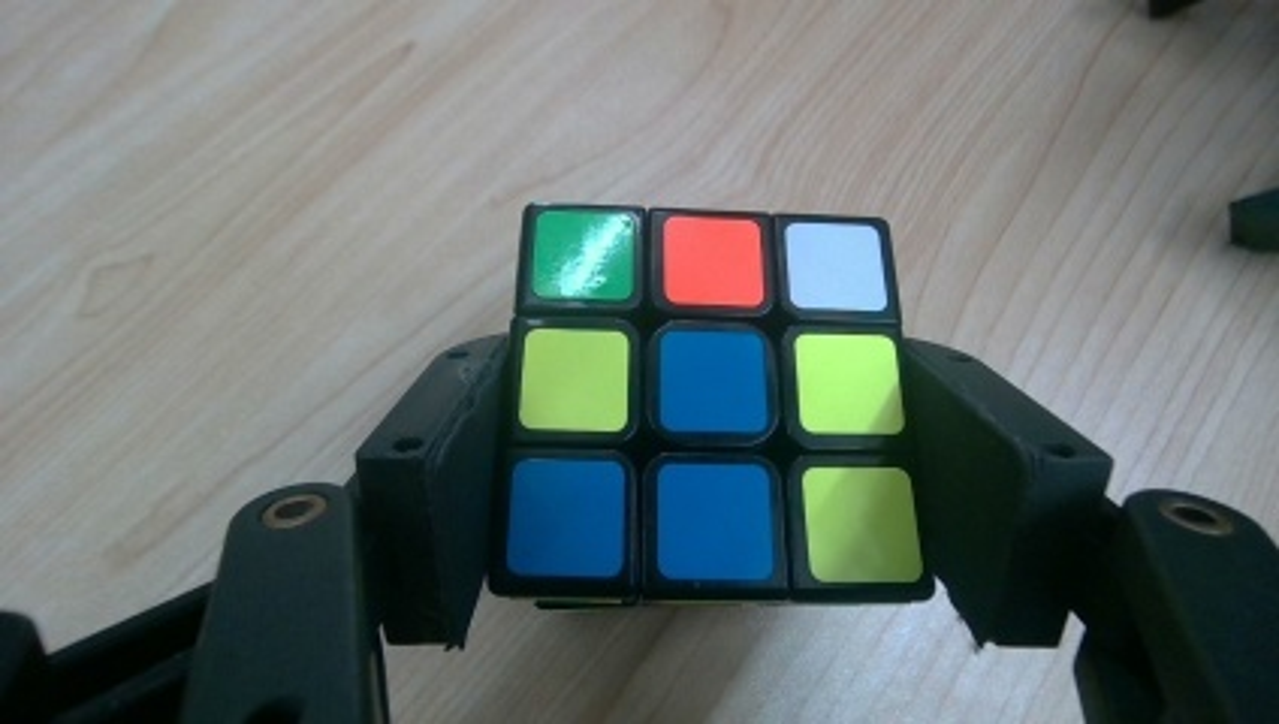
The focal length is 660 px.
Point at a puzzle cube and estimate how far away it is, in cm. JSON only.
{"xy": [704, 405], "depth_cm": 8.5}
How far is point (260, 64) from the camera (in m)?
0.188
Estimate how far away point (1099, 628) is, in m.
0.066
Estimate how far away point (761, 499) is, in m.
0.081
